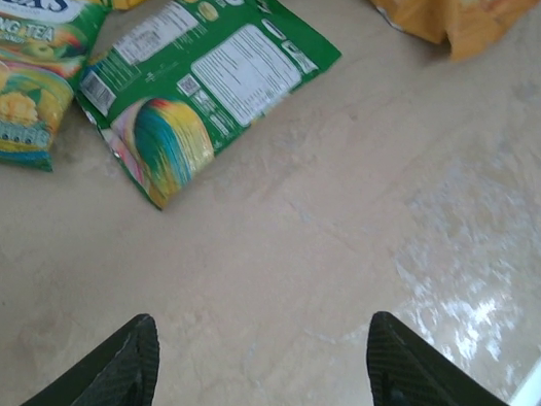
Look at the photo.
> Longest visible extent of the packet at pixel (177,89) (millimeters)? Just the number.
165
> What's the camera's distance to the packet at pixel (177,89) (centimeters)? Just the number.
27.9
